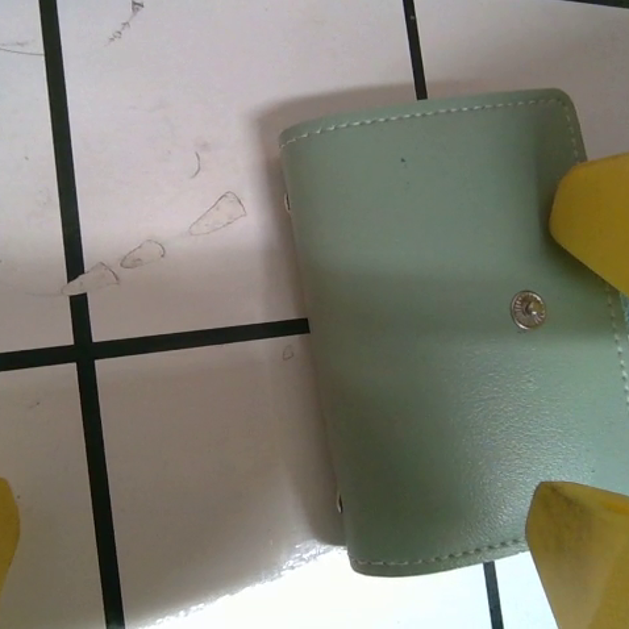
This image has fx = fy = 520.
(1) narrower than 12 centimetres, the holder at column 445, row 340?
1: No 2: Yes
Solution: 2
